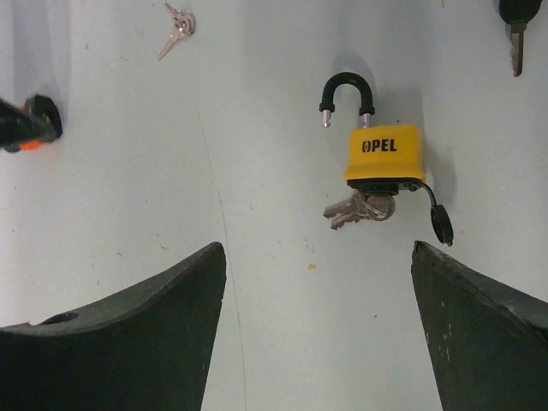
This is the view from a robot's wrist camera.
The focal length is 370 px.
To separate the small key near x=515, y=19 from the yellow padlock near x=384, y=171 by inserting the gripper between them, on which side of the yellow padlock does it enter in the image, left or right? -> right
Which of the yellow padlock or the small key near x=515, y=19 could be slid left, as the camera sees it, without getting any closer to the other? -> the yellow padlock
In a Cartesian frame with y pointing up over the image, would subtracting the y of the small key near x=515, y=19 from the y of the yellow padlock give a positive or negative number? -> negative
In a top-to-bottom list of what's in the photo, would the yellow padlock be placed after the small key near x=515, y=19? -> yes
